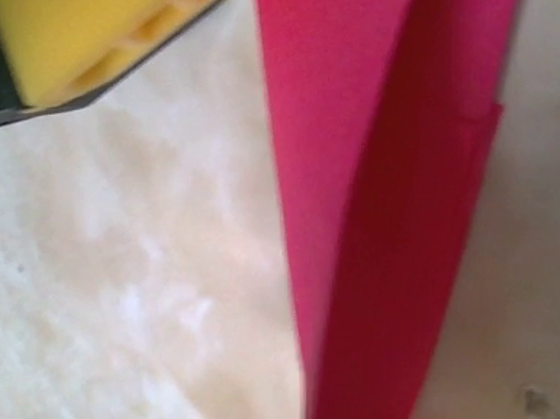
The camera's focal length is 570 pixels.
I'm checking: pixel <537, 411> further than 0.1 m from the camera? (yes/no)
No.
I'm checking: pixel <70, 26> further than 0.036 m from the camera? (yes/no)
Yes.
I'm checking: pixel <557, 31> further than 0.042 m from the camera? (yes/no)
Yes.
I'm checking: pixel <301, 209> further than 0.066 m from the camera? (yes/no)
Yes.
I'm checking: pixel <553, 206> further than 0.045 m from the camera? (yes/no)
Yes.
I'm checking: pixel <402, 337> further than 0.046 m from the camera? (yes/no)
Yes.
